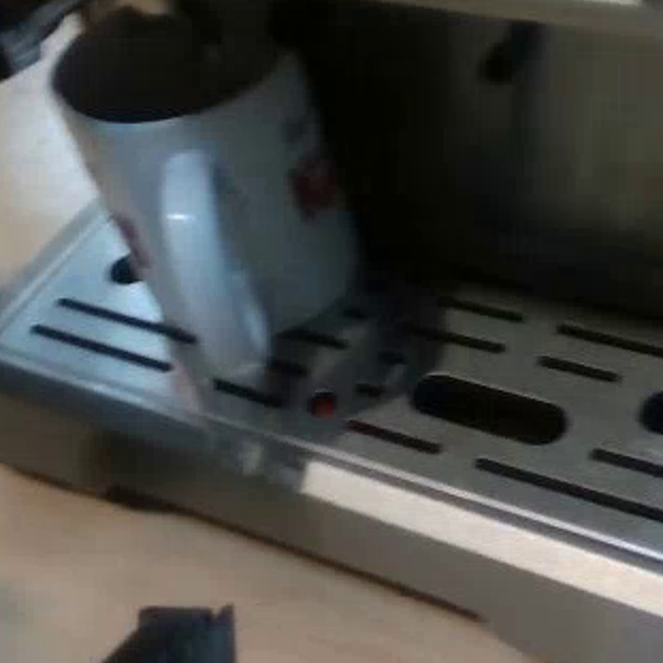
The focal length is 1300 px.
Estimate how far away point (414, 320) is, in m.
0.464
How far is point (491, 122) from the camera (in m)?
0.442
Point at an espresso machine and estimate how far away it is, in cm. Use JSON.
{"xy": [657, 109], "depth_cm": 40.5}
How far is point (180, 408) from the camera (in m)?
0.452
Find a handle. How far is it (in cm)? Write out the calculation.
Pixel: (207, 280)
Edges: (175, 155), (228, 374)
Size in pixels = sqrt((228 - 175)^2 + (374 - 155)^2) = 225 px
True size ≈ 7.0 cm
Depth = focal length * true size / size in pixels = 1300 * 7.0 / 225 = 40.4 cm
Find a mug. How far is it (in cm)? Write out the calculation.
Pixel: (199, 141)
Edges: (148, 15), (290, 328)
Size in pixels = sqrt((290 - 148)^2 + (328 - 15)^2) = 344 px
True size ≈ 11.5 cm
Depth = focal length * true size / size in pixels = 1300 * 11.5 / 344 = 43.5 cm
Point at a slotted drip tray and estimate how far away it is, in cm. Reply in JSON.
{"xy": [591, 425], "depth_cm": 41.7}
